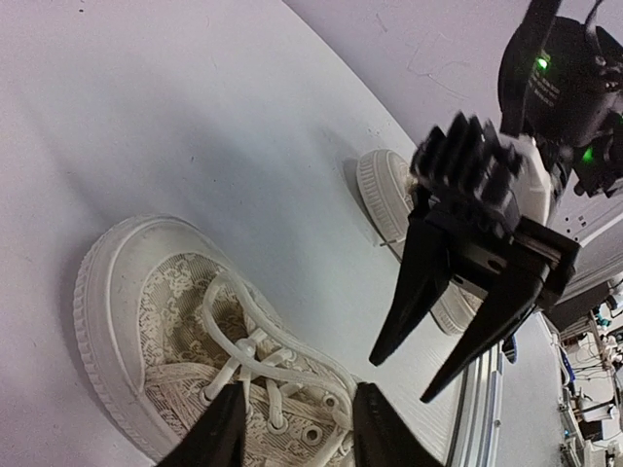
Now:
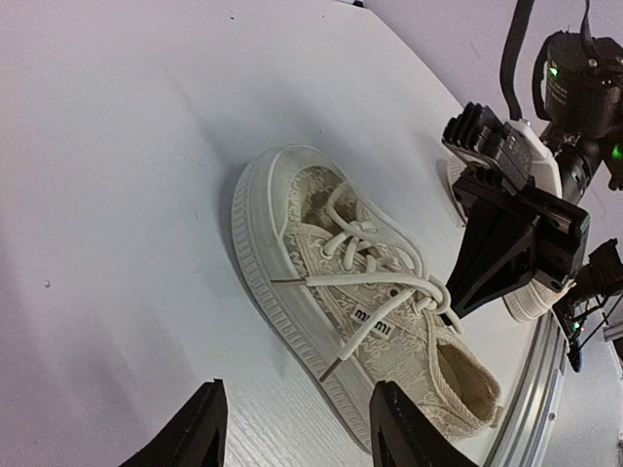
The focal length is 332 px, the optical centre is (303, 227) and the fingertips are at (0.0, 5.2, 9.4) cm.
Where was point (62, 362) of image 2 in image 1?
out of view
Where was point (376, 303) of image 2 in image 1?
[290, 454]
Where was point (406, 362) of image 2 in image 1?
out of view
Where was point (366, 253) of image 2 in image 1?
[265, 382]
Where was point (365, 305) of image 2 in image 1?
[277, 460]
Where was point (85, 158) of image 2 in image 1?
out of view
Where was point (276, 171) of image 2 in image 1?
[116, 287]
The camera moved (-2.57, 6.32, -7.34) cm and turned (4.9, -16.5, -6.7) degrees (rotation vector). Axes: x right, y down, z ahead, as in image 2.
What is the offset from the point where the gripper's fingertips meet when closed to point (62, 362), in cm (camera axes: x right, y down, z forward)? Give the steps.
Match in image 1: out of view, so can't triangulate
Estimated depth ≈ 13.6 cm
Right of the camera ≈ -13.0 cm
Down from the camera ≈ 7.3 cm
From the fingertips = (right, down, depth) − fingertips = (-13.0, 7.3, 13.6) − (0.0, 5.2, 9.4) = (-13.0, 2.1, 4.2) cm
Between the fingers? no
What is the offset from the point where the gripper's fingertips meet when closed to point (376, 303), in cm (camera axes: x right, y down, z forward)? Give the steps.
Match in image 1: (290, 454)
Lens distortion: too large to triangulate
Estimated depth ≈ 18.0 cm
Right of the camera ≈ 4.1 cm
Down from the camera ≈ 4.2 cm
From the fingertips = (right, down, depth) − fingertips = (4.1, 4.2, 18.0) − (0.0, 5.2, 9.4) = (4.1, -1.0, 8.6) cm
Between the fingers? no
